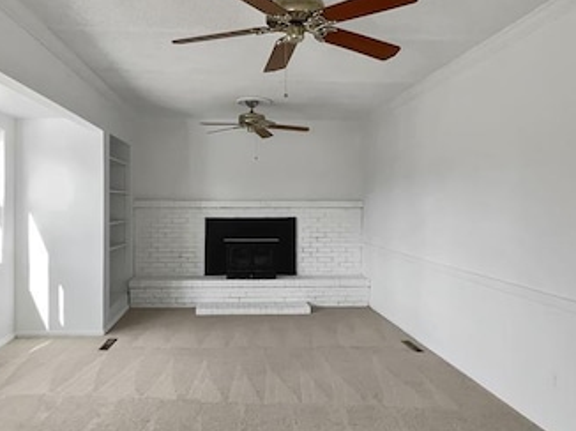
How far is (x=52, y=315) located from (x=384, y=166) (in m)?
4.33

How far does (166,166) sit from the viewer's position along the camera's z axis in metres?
8.12

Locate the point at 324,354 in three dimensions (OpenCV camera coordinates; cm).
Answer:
(34, 132, 528)

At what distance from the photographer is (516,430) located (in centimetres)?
348

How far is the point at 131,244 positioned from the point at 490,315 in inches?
206

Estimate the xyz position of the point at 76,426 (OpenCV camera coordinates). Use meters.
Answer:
(-1.31, 1.31, 3.35)

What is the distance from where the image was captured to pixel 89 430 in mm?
3299

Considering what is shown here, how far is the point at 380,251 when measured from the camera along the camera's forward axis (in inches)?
294

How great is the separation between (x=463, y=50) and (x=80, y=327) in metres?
4.52

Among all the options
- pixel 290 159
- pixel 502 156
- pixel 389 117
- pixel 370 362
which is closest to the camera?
pixel 502 156

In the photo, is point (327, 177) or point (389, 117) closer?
point (389, 117)

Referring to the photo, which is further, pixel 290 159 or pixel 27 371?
pixel 290 159

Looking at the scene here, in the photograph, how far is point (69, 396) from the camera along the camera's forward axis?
3.90 meters

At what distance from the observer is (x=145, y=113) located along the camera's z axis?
7796mm

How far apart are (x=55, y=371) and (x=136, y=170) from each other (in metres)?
4.05

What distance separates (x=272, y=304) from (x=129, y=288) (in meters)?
1.97

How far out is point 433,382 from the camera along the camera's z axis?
443 centimetres

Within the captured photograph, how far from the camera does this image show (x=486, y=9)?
12.2 ft

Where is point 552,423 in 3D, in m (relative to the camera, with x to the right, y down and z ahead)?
(1.60, 1.27, 3.43)

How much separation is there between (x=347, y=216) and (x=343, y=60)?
374 cm

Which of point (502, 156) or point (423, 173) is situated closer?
point (502, 156)

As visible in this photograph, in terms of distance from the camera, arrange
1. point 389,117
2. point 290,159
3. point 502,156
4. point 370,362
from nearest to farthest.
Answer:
point 502,156 < point 370,362 < point 389,117 < point 290,159

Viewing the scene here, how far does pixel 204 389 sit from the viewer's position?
4118mm
